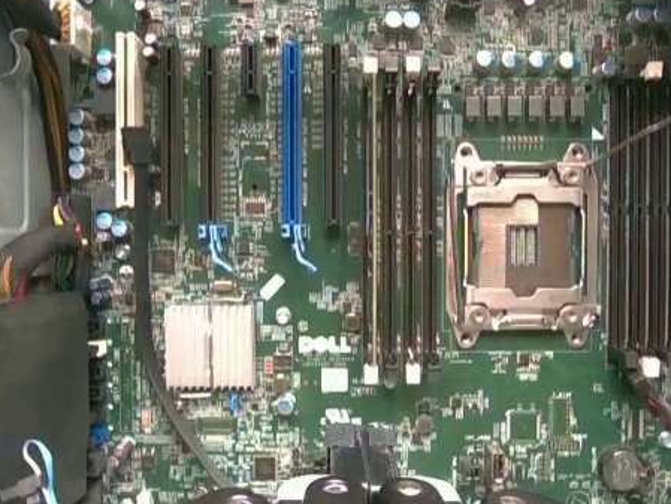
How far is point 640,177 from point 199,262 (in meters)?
0.23

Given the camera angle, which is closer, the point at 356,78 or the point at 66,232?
the point at 66,232

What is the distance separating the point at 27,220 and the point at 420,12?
21.8 centimetres

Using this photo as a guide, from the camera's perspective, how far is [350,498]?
0.348 ft

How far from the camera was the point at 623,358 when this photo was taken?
0.932 ft

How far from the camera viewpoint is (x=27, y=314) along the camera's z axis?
22.5 centimetres

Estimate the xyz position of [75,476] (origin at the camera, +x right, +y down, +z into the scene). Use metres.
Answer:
(-0.118, 0.102, 0.263)

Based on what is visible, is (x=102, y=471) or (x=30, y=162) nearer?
(x=30, y=162)

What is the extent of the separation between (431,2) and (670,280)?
0.19 meters

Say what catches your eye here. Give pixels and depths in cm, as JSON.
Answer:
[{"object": "motherboard", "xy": [296, 409], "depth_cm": 30.1}, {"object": "empty processor socket", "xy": [520, 243], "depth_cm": 29.7}]

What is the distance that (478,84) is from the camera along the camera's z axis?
298 mm

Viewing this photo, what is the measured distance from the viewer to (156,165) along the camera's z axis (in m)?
0.30

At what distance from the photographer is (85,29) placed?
28.5 centimetres

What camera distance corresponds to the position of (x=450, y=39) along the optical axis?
297 mm

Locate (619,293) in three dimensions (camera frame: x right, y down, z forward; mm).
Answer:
(143, 21, 298)

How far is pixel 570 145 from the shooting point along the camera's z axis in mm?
299

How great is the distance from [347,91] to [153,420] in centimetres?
19.6
